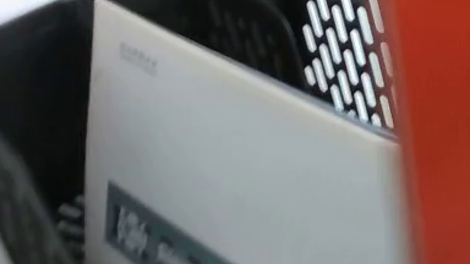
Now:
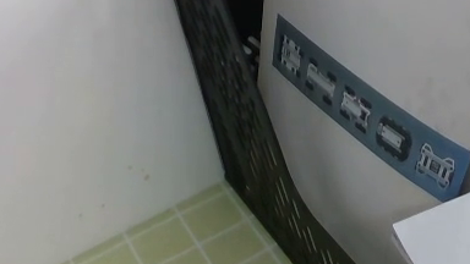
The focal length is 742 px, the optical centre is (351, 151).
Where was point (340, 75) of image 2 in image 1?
[207, 259]
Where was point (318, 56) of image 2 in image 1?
[174, 236]
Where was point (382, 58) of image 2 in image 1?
[264, 241]
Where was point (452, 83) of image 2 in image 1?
out of view
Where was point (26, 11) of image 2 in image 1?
out of view
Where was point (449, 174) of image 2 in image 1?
out of view
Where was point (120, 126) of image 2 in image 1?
out of view
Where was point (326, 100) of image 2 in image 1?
out of view
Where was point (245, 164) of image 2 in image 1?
out of view
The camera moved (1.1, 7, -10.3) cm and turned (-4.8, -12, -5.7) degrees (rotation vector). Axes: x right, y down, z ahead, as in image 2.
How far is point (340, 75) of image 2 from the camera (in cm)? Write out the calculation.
In image 1: (207, 259)
Lens distortion: small
With the camera's turn undone = (207, 259) rotated by (4.8, 12, 5.7) degrees = (358, 188)
Parallax in y = 188 - 75 = 113 px
Pixels from centre = 188 - 151 = 37 px
Depth = (focal length * move down - pixels from centre * move ahead) / parallax = (742 * 7 - 37 * (-10.3)) / 113 = (5194 - (-381.1)) / 113 = 5575.1 / 113 = 49.3 cm
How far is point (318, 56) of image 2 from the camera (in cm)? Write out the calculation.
In image 1: (174, 236)
Lens distortion: small
With the camera's turn undone = (174, 236) rotated by (4.8, 12, 5.7) degrees = (329, 162)
Parallax in y = 162 - 56 = 106 px
Pixels from centre = 162 - 151 = 11 px
Depth = (focal length * move down - pixels from centre * move ahead) / parallax = (742 * 7 - 11 * (-10.3)) / 106 = (5194 - (-113.3)) / 106 = 5307.3 / 106 = 50.1 cm
